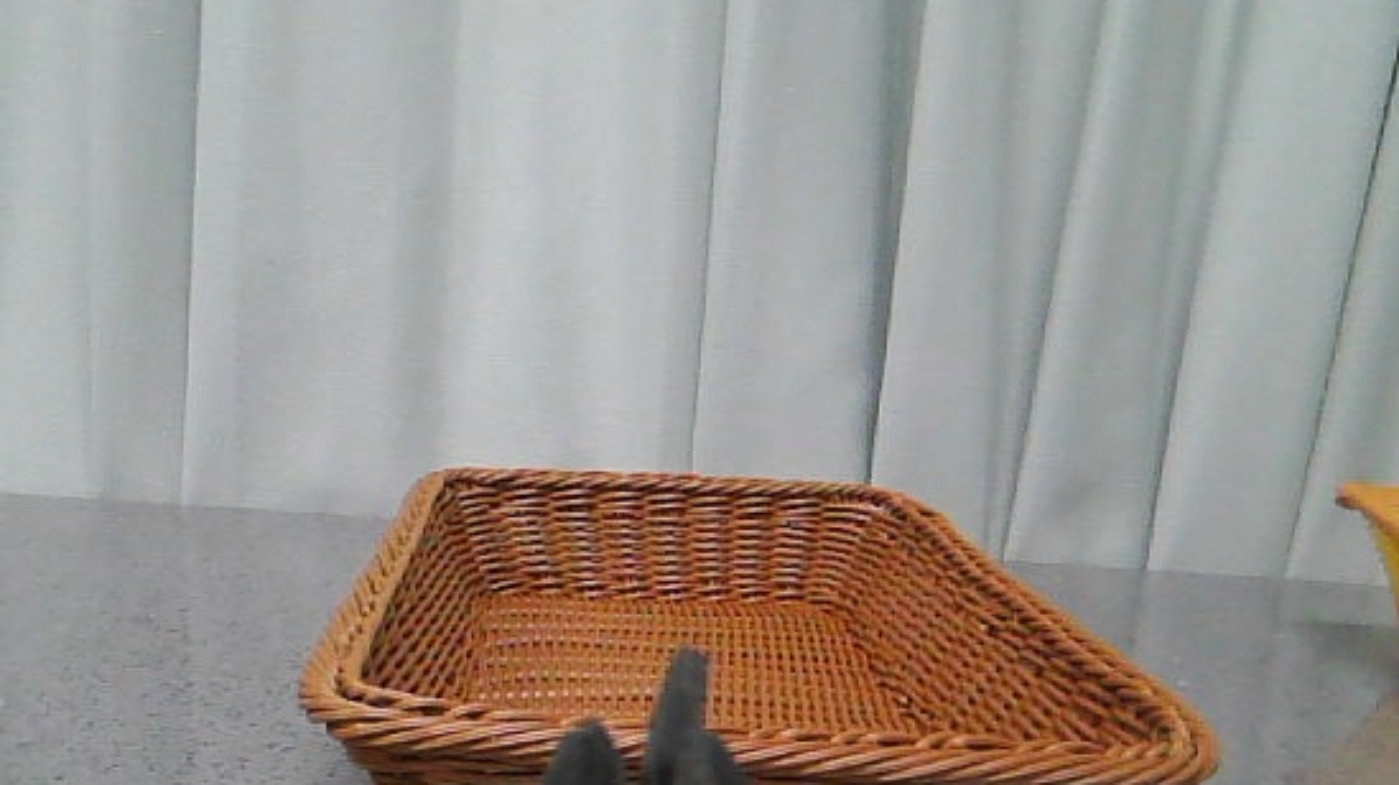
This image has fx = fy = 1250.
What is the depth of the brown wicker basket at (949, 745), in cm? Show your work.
True size: about 24.1 cm
Edge pixels: (304, 678), (1193, 711)
Size in the image = sqrt((1193 - 304)^2 + (711 - 678)^2) = 890 px
Depth = focal length * true size / size in the image = 1250 * 24.1 / 890 = 33.8 cm
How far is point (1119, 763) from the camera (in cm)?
31.2
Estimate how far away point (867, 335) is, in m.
0.780
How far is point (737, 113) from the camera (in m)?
0.736
